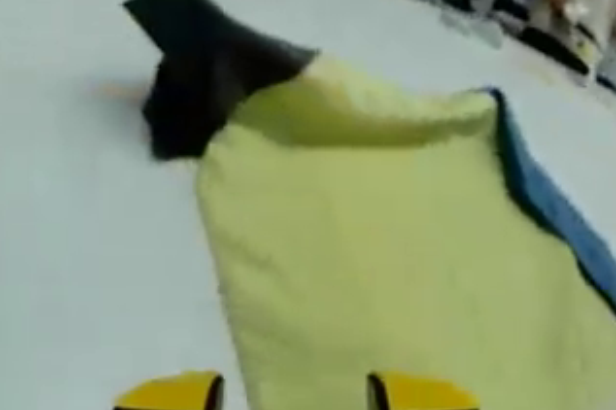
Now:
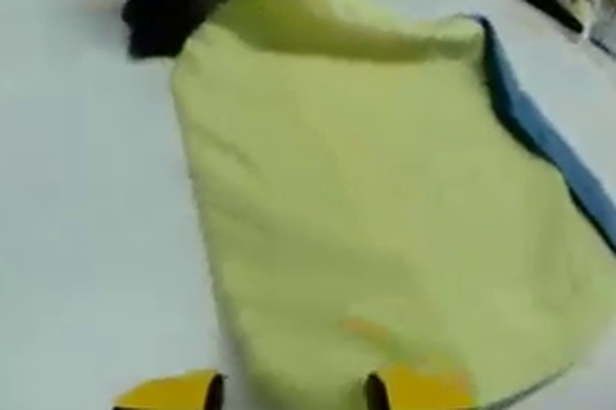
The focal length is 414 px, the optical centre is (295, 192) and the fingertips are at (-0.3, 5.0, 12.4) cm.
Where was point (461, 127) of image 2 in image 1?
[474, 208]
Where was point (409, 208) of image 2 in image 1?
[425, 306]
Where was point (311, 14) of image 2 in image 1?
[332, 108]
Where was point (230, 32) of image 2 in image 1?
[253, 130]
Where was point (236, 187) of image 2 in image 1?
[264, 301]
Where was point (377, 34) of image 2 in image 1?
[395, 120]
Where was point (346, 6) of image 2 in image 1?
[365, 96]
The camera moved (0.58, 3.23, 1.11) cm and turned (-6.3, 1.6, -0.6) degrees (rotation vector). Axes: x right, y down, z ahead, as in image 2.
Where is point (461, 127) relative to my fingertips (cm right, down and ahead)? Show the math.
Same point in image 1: (474, 208)
Lens distortion: too large to triangulate
Depth ≈ 29.4 cm
Right of the camera ≈ 12.6 cm
Down from the camera ≈ -4.9 cm
From the fingertips = (right, down, depth) − fingertips = (12.6, -4.9, 29.4) − (-0.3, 5.0, 12.4) = (12.9, -9.9, 17.0) cm
Between the fingers? no
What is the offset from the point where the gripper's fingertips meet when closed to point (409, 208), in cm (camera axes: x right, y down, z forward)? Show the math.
Same point in image 1: (425, 306)
Lens distortion: too large to triangulate
Depth ≈ 21.5 cm
Right of the camera = (x − centre x) × depth ÷ focal length = (409 − 295) × 21.5 ÷ 414 = 5.9 cm
Down from the camera = (y − centre y) × depth ÷ focal length = (208 − 192) × 21.5 ÷ 414 = 0.8 cm
From the fingertips = (right, down, depth) − fingertips = (5.9, 0.8, 21.5) − (-0.3, 5.0, 12.4) = (6.2, -4.2, 9.1) cm
Between the fingers? no
